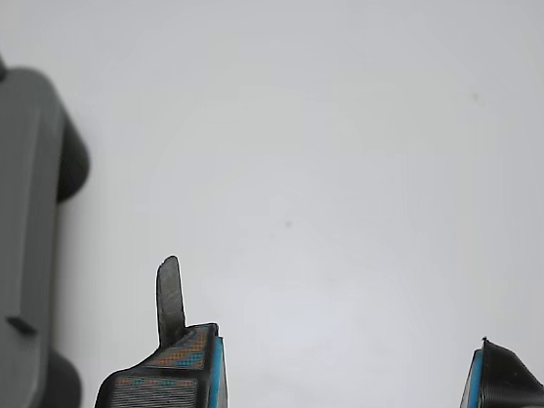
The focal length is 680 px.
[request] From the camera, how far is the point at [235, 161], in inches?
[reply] 12.6 inches
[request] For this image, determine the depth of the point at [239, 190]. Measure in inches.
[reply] 12.4 inches
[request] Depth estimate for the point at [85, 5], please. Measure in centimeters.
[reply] 37.6 centimeters
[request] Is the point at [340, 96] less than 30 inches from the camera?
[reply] yes
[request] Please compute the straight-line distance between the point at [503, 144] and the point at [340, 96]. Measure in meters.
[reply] 0.086 meters
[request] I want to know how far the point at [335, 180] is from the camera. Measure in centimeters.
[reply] 31.4 centimeters
